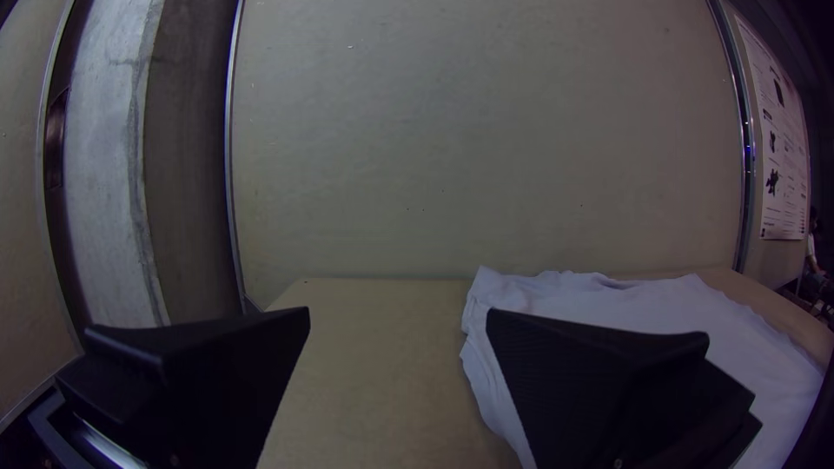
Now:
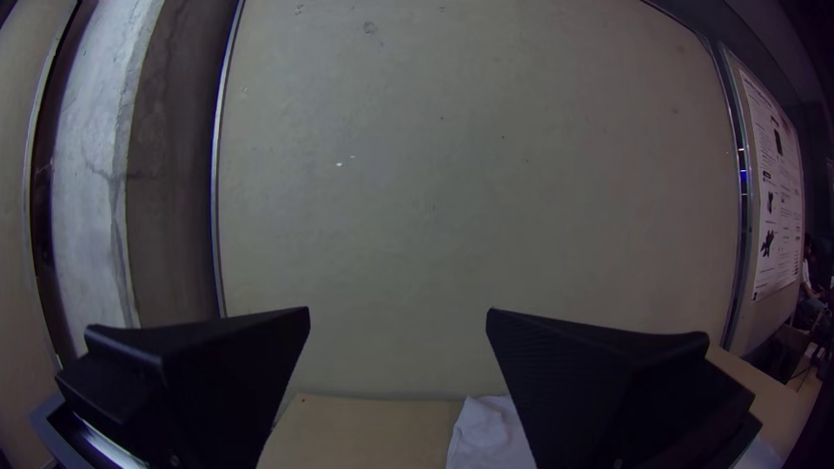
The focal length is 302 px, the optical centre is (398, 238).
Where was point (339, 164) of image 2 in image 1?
[349, 47]
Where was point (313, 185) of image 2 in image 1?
[324, 66]
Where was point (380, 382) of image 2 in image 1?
[387, 262]
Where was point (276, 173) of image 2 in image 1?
[290, 60]
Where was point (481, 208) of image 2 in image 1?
[482, 82]
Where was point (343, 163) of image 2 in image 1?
[353, 46]
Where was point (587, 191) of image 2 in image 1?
[582, 78]
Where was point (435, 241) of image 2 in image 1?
[440, 109]
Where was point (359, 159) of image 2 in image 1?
[367, 42]
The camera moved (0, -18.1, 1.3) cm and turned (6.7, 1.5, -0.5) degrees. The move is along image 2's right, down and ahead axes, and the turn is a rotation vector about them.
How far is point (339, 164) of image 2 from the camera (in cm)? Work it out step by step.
Match in image 1: (349, 47)
Lens distortion: too large to triangulate
Depth by eye ~ 52.1 cm
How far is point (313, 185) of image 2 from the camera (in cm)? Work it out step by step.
Match in image 1: (324, 66)
Lens distortion: too large to triangulate
Depth by eye ~ 52.6 cm
